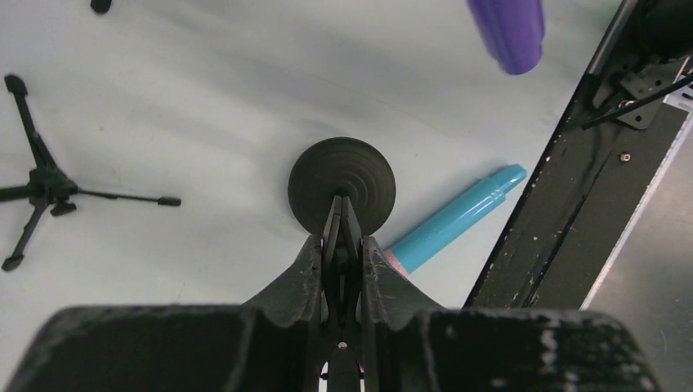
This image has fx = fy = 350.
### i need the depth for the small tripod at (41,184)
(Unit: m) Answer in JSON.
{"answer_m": 0.35}

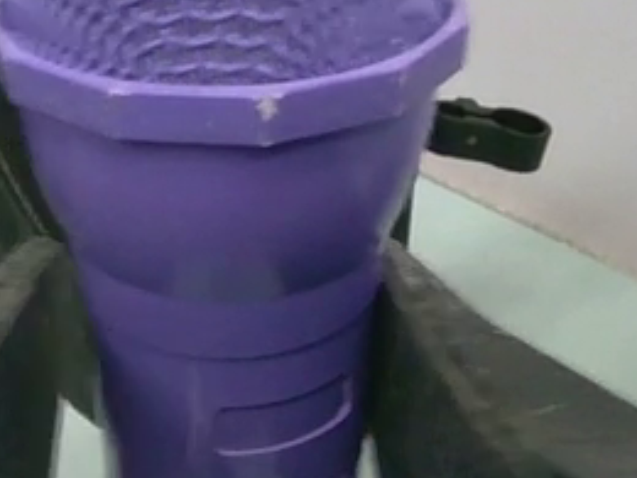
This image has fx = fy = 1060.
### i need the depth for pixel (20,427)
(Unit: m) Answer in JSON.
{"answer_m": 0.11}

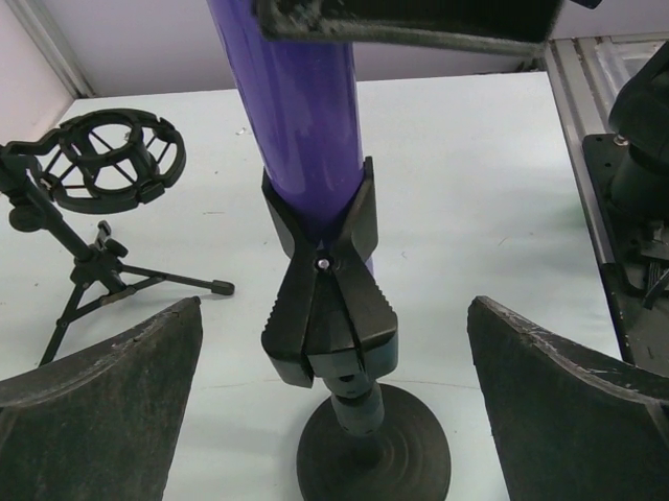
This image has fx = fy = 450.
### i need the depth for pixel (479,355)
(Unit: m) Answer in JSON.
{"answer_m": 0.14}

